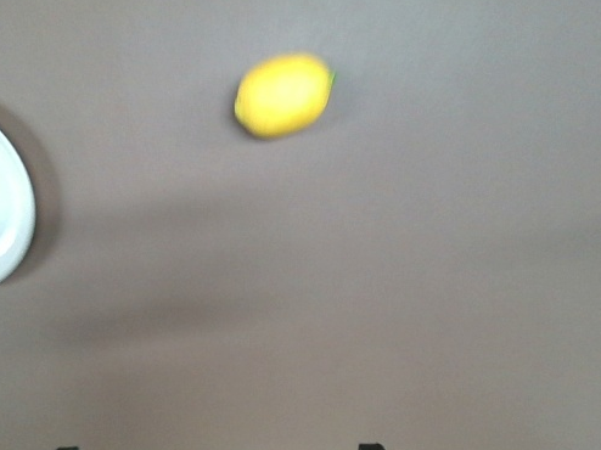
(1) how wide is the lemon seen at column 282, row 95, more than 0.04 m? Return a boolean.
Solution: True
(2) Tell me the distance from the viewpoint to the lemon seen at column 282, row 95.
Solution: 39.0 cm.
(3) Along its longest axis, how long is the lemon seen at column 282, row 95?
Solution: 9.2 cm.
